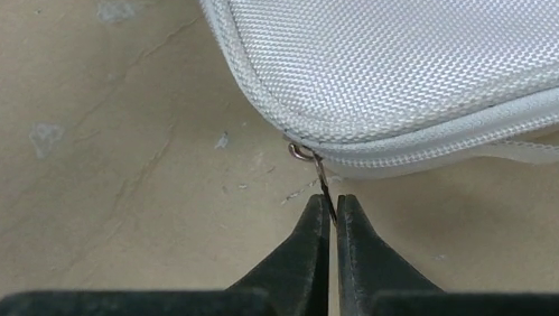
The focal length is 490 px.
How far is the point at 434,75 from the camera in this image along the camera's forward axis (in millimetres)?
115

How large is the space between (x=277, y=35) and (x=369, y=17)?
24 mm

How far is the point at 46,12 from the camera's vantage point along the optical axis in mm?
256

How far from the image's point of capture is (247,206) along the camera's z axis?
21.9 centimetres

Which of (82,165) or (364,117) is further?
(82,165)

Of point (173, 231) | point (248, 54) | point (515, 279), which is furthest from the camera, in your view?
point (173, 231)

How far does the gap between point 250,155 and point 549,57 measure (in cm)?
13.9

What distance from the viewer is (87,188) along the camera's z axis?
0.234 meters

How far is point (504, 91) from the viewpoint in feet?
0.360

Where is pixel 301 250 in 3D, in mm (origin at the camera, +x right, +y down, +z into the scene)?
(5, 19, 99)

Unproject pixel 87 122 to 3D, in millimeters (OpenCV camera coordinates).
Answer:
(-89, -17, 241)

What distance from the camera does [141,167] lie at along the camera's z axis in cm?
23.2

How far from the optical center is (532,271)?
7.52 inches

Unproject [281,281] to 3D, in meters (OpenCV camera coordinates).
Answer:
(0.001, 0.021, 0.083)

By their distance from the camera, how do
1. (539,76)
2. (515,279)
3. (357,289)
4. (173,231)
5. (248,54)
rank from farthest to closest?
(173,231), (515,279), (248,54), (539,76), (357,289)

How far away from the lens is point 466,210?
20.1cm

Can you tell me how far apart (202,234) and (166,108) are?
0.202 feet

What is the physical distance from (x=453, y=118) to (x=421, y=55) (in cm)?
1.8

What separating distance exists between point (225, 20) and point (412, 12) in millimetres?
50

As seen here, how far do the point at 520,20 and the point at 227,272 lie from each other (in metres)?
0.155

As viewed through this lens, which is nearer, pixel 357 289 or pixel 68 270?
pixel 357 289

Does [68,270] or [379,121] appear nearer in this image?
[379,121]

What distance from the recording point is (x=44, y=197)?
0.238 m
